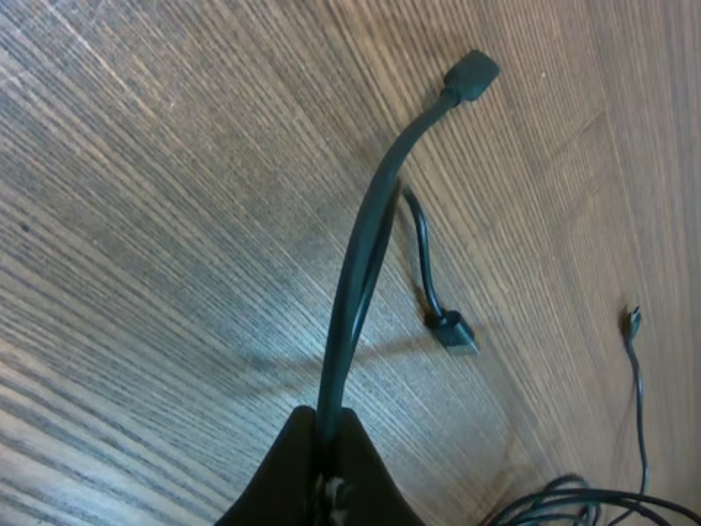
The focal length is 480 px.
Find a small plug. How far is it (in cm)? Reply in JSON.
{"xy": [470, 75], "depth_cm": 16.1}
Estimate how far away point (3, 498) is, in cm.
13.0
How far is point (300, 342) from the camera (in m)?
0.166
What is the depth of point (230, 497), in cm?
17.3
